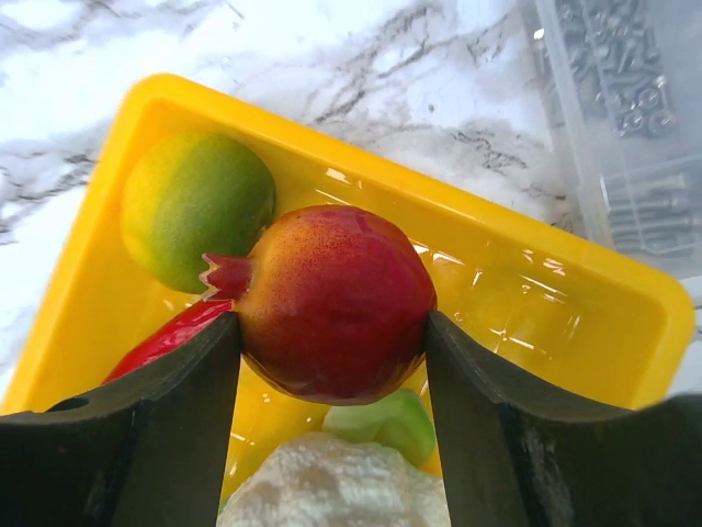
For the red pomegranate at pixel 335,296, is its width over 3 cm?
Yep

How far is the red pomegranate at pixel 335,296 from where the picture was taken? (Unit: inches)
5.0 in

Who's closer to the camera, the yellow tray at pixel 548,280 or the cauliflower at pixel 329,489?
The cauliflower

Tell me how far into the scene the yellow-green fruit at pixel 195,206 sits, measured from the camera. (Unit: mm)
172 mm

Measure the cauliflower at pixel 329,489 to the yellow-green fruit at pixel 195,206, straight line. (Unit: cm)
12.5 cm

